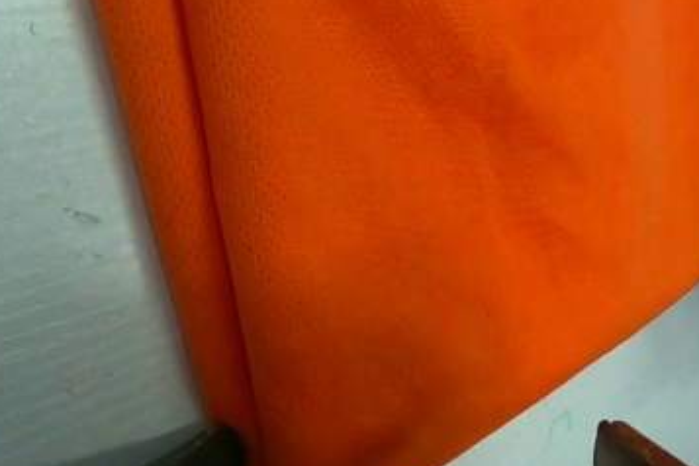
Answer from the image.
the cloth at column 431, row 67 depth along approach from the fingertips ... 5.5 centimetres.
fingertip-to-cloth lateral offset ... Right by 0.4 centimetres.
